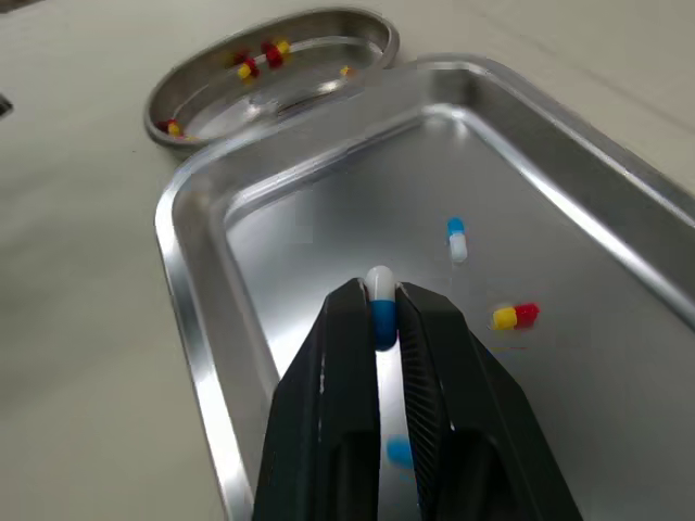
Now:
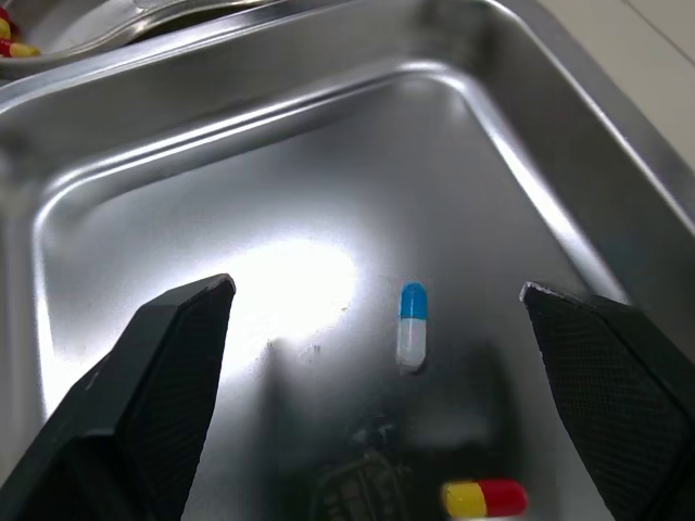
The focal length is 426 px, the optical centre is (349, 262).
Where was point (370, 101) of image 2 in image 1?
[407, 134]
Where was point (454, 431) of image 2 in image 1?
[492, 290]
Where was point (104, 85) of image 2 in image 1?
[257, 143]
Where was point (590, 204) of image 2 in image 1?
[548, 162]
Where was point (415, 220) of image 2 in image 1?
[447, 192]
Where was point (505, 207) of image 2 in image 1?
[501, 176]
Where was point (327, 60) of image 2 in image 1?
[378, 113]
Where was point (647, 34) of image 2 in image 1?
[574, 70]
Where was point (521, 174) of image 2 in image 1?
[507, 157]
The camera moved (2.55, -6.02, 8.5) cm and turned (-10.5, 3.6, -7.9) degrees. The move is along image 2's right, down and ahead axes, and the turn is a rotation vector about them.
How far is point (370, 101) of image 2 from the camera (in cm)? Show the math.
In image 1: (407, 134)
Lens distortion: small
With the camera's turn undone = (407, 134) rotated by (10.5, -3.6, 7.9) degrees = (407, 53)
Parallax in y = 53 - 101 = -48 px
Pixels from centre = 53 - 262 = -209 px
Depth = (focal length · move down - pixels from centre · move ahead) / parallax = (426 · (-6.02) - (-209) · 8.5) / (-48) = (-2564.52 - (-1776.5)) / (-48) = -788.02 / (-48) = 16.4 cm
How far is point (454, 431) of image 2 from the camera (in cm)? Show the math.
In image 1: (492, 290)
Lens distortion: small
With the camera's turn undone = (492, 290) rotated by (10.5, -3.6, 7.9) degrees = (463, 229)
Parallax in y = 229 - 431 = -202 px
Pixels from centre = 229 - 262 = -33 px
Depth = (focal length · move down - pixels from centre · move ahead) / parallax = (426 · (-6.02) - (-33) · 8.5) / (-202) = (-2564.52 - (-280.5)) / (-202) = -2284.02 / (-202) = 11.3 cm
